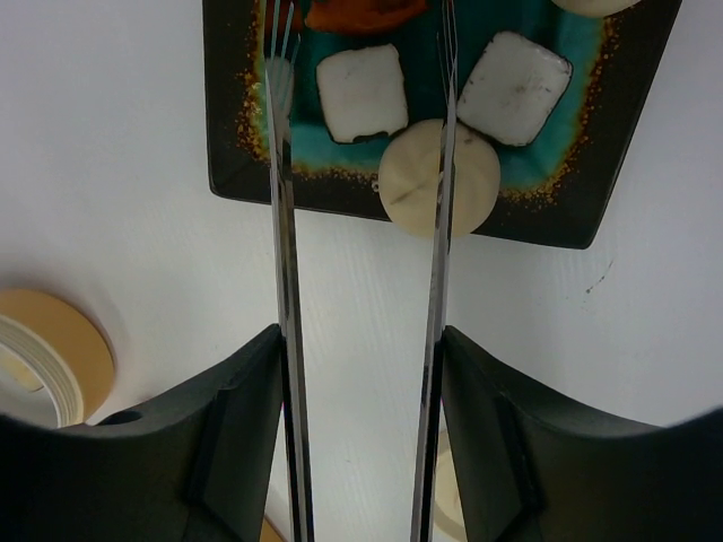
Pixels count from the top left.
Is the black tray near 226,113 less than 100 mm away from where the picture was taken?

Nope

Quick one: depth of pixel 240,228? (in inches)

About 10.9 in

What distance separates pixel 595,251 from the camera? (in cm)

About 25.0 cm

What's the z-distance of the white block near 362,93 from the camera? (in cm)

About 20.3 cm

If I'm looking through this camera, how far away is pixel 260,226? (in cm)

About 27.3 cm

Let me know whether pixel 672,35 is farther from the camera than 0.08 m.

Yep

